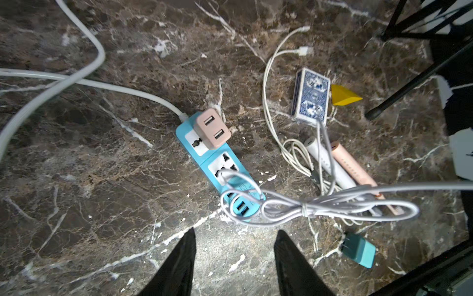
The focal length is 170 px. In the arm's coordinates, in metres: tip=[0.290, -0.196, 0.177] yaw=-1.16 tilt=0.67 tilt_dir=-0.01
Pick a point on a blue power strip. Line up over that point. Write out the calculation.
Blue power strip: pixel (206, 156)
Spot straight below the gripper: (199, 194)
Gap right in the image ≈ 0.004 m
Gap up in the image ≈ 0.050 m
Image right, in the arm's axes = (cos(yaw), sin(yaw)) = (cos(-1.16), sin(-1.16)) = (0.399, -0.917)
Image up, in the arm's axes = (-sin(yaw), cos(yaw)) = (0.917, 0.399)
Move = gap right · image right + gap up · image up = 0.004 · (0.399, -0.917) + 0.050 · (0.917, 0.399) = (0.047, 0.016) m
Target = tip + move = (0.290, -0.196) + (0.047, 0.016) = (0.337, -0.180) m
Distance to move = √(0.047² + 0.016²) = 0.050 m
Lined up before the move (within 0.02 m)? 0.050 ≥ 0.02, so no
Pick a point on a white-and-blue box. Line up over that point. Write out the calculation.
White-and-blue box: pixel (312, 83)
Spot straight below the gripper: (199, 194)
Gap right in the image ≈ 0.201 m
Gap up in the image ≈ 0.179 m
Image right, in the arm's axes = (cos(yaw), sin(yaw)) = (cos(-1.16), sin(-1.16)) = (0.399, -0.917)
Image up, in the arm's axes = (-sin(yaw), cos(yaw)) = (0.917, 0.399)
Move = gap right · image right + gap up · image up = 0.201 · (0.399, -0.917) + 0.179 · (0.917, 0.399) = (0.244, -0.113) m
Target = tip + move = (0.290, -0.196) + (0.244, -0.113) = (0.534, -0.309) m
Distance to move = √(0.244² + (-0.113)²) = 0.269 m
Lined up before the move (within 0.02 m)? 0.269 ≥ 0.02, so no
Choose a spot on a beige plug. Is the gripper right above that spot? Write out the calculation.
Beige plug: pixel (212, 131)
Spot straight below the gripper: (199, 194)
Gap right in the image ≈ 0.004 m
Gap up in the image ≈ 0.075 m
Image right, in the arm's axes = (cos(yaw), sin(yaw)) = (cos(-1.16), sin(-1.16)) = (0.399, -0.917)
Image up, in the arm's axes = (-sin(yaw), cos(yaw)) = (0.917, 0.399)
Move = gap right · image right + gap up · image up = 0.004 · (0.399, -0.917) + 0.075 · (0.917, 0.399) = (0.070, 0.026) m
Target = tip + move = (0.290, -0.196) + (0.070, 0.026) = (0.360, -0.170) m
Distance to move = √(0.070² + 0.026²) = 0.075 m
Lined up (within 0.02 m)? 0.075 ≥ 0.02, so no
